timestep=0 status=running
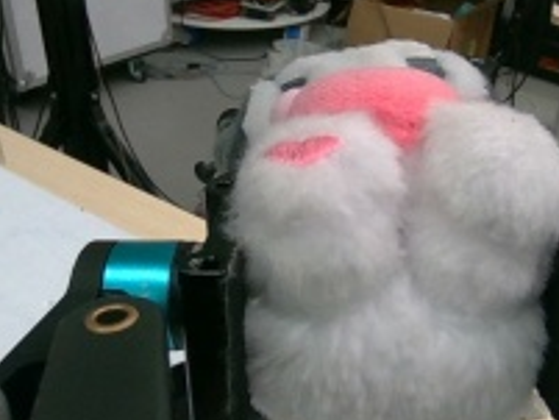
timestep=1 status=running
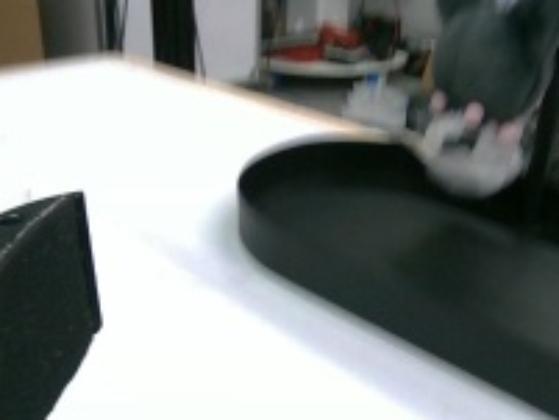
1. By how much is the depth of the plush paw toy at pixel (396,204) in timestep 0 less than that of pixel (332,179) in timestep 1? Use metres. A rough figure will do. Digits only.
0.3
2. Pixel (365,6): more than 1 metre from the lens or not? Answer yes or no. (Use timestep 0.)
Yes
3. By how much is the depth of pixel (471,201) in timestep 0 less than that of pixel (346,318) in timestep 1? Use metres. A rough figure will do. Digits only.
0.2
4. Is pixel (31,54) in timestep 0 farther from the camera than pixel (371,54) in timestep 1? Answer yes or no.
No
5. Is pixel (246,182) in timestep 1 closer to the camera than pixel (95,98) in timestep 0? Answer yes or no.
Yes
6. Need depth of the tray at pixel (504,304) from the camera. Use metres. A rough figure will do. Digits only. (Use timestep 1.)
0.3
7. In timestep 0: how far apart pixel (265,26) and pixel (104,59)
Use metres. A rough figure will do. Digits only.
0.8
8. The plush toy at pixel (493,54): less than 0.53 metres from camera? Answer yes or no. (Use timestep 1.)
Yes
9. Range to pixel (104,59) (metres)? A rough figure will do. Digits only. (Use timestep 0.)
2.4
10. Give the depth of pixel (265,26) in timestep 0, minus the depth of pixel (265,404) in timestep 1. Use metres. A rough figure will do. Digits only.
2.6
